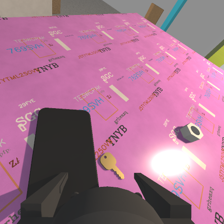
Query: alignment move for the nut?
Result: Move 174 mm to the right and 34 mm up.
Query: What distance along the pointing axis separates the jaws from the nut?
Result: Still 95 mm.
